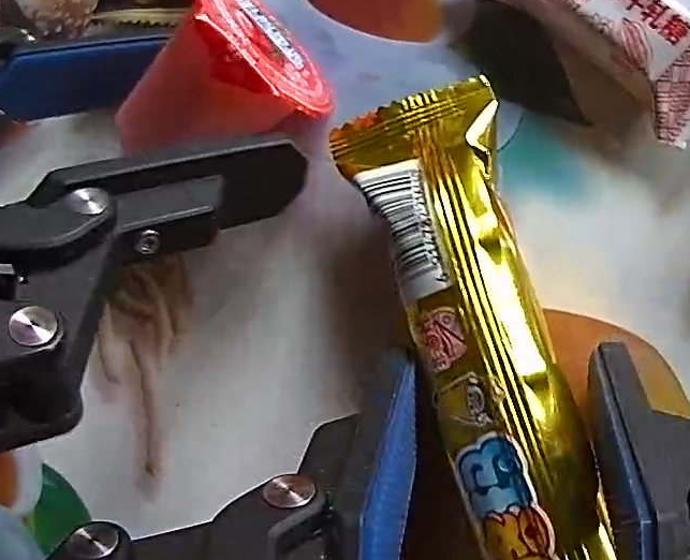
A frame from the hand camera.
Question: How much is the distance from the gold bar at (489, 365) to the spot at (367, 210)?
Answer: approx. 5.4 centimeters

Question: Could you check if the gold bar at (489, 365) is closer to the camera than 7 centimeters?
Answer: no

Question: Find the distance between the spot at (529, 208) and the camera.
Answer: approx. 13.8 centimeters

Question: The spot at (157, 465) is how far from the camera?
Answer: approx. 14.7 centimeters

